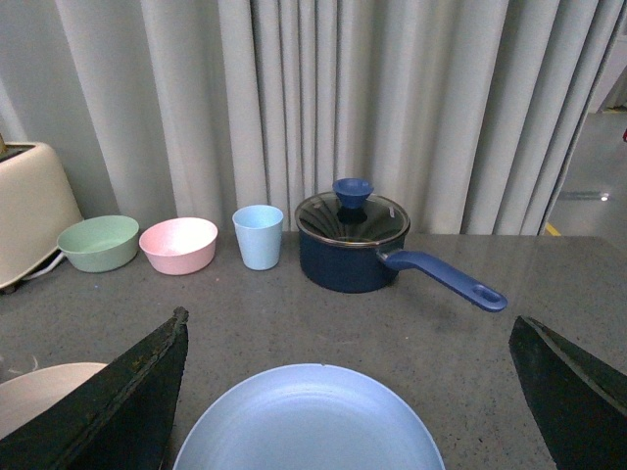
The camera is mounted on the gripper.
Q: in the gripper's frame, how should the end effector translate to align with the pale round shallow plate at column 306, row 416 in centimeters? Leave out the unit. Count right and up as positive.
(-1.6, -27.0)
How much further along its pointing direction must the tool tip go to reach the level of the pale round shallow plate at column 306, row 416 in centimeters? Leave out the unit.
16.6
